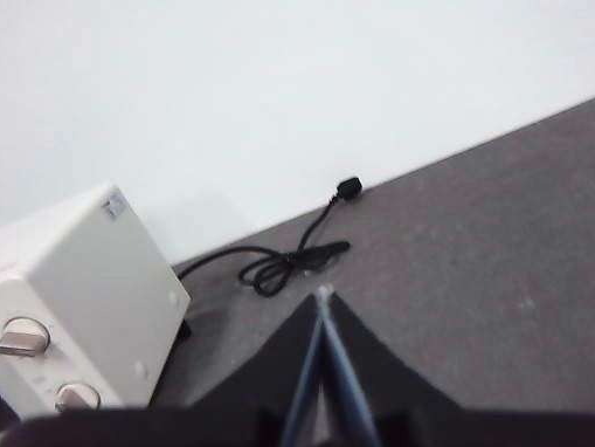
camera depth of the oven at (46, 301): 425 millimetres.
the oven at (46, 301) sideways distance from gripper: 223 millimetres left.
